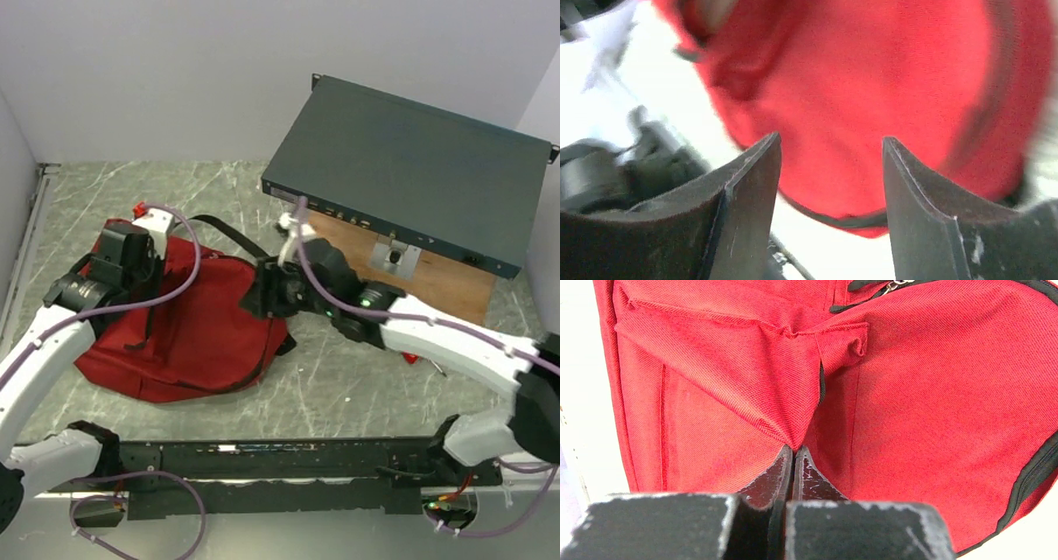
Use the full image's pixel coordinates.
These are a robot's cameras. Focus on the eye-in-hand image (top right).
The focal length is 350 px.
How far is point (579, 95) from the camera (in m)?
0.608
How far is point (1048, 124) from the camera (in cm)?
26.2
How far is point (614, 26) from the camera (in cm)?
59.2
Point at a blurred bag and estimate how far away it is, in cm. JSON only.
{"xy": [883, 44], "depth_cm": 27.2}
